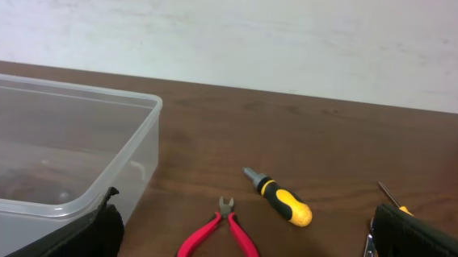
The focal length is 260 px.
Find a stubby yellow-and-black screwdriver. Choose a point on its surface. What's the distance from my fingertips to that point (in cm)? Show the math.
Where the fingertips would meet: at (244, 226), depth ≈ 9.5 cm
Stubby yellow-and-black screwdriver: at (281, 200), depth ≈ 30.0 cm
Forward = object depth - fingertip depth = 30.0 - 9.5 = 20.5 cm
Right of the fingertips ≈ 4.2 cm
Down from the fingertips ≈ 4.6 cm
Distance = √(forward² + right² + down²) = √(20.5² + 4.2² + 4.6²) = 21.4 cm
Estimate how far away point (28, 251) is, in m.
0.061
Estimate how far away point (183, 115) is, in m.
0.489
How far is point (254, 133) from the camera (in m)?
0.464
